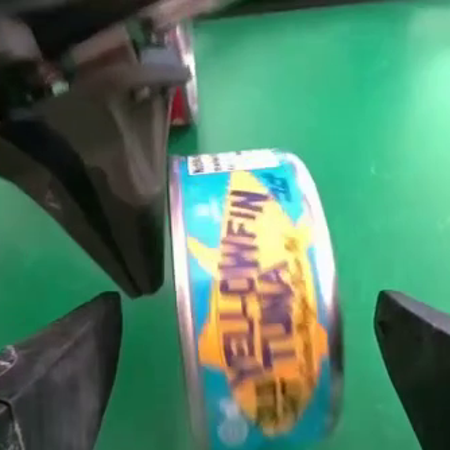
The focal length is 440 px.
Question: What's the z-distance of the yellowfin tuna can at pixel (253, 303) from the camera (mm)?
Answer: The yellowfin tuna can at pixel (253, 303) sits about 98 mm away.

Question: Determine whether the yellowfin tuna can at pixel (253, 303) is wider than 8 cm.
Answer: no

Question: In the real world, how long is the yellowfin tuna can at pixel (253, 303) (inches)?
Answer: Approximately 3 in.

